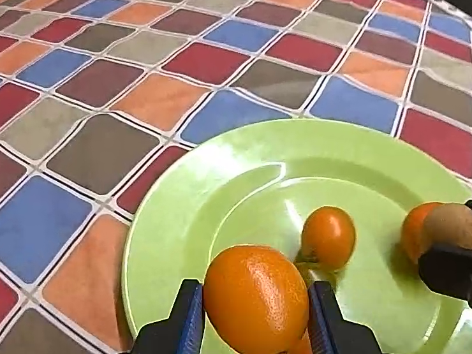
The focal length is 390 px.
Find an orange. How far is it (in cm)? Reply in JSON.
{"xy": [254, 292], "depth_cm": 10.9}
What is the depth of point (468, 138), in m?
0.309
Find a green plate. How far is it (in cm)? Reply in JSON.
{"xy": [254, 182], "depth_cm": 24.7}
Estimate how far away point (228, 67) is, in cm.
36.2
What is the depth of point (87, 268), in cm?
21.0
